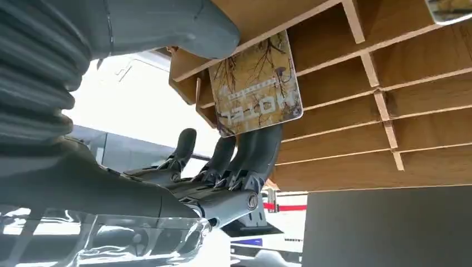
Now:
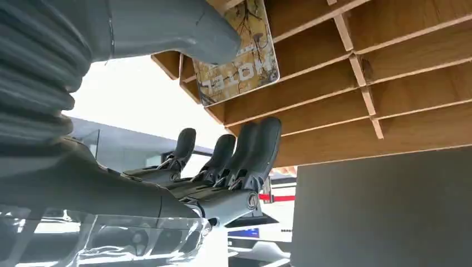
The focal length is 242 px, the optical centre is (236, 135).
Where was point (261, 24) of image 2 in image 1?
[285, 58]
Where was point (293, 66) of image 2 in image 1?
[315, 99]
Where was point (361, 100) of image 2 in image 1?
[383, 134]
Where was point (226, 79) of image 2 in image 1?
[247, 111]
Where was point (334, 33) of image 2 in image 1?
[360, 70]
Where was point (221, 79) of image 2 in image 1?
[241, 111]
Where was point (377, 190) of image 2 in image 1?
[393, 218]
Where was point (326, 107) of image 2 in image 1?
[345, 136]
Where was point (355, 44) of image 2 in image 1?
[381, 81]
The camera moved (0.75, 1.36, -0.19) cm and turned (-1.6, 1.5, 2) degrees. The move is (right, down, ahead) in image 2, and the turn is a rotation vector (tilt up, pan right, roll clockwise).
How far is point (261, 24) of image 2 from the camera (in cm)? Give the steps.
In image 1: (285, 58)
Lens distortion: small
With the camera's turn undone = (285, 58) rotated by (1.6, -1.5, -2) degrees = (276, 49)
Shift in y = 49 - 24 = 25 px
Pixels from centre = 49 - 135 = -86 px
Depth = (focal length × move down - pixels from centre × move ahead) / shift = (242 × 1.36 - (-86) × (-0.19)) / 25 = (329.12 - 16.34) / 25 = 312.78 / 25 = 12.5 cm
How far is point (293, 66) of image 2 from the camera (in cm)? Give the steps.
In image 1: (315, 99)
Lens distortion: small
With the camera's turn undone = (315, 99) rotated by (1.6, -1.5, -2) degrees = (307, 90)
Shift in y = 90 - 66 = 24 px
Pixels from centre = 90 - 135 = -45 px
Depth = (focal length × move down - pixels from centre × move ahead) / shift = (242 × 1.36 - (-45) × (-0.19)) / 24 = (329.12 - 8.55) / 24 = 320.57 / 24 = 13.4 cm
